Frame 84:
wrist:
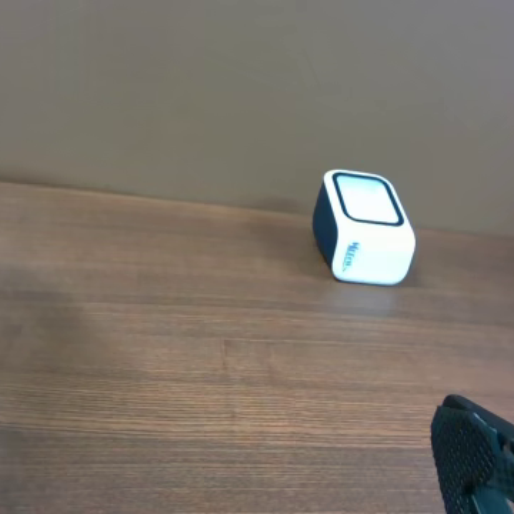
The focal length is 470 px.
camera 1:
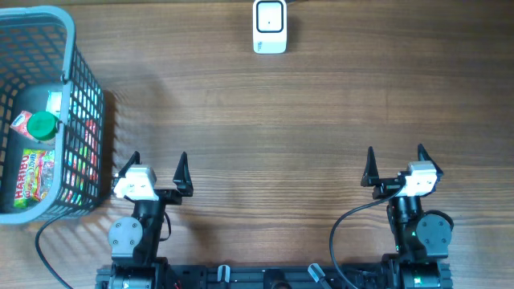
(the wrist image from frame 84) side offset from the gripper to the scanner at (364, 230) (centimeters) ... right 16.8
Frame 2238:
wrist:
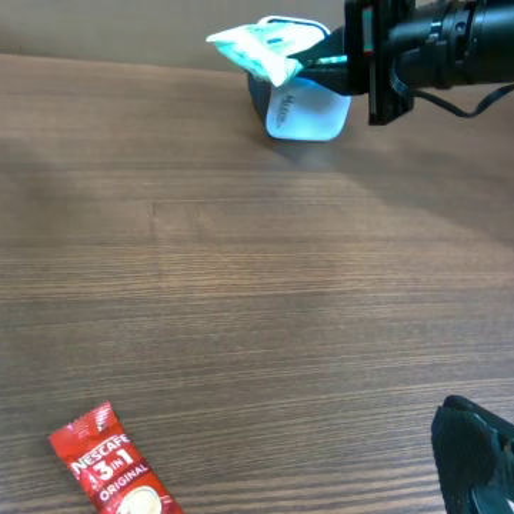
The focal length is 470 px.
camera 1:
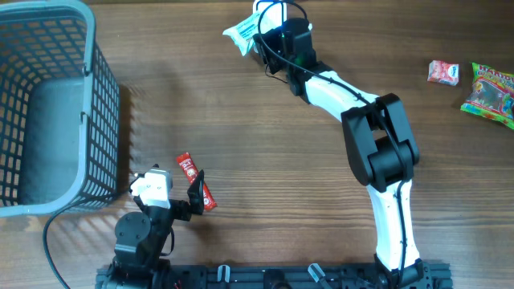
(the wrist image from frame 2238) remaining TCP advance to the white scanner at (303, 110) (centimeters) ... 41.8
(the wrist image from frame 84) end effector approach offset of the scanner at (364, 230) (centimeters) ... 38.3
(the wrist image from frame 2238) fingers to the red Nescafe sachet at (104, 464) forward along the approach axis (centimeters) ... 7.9
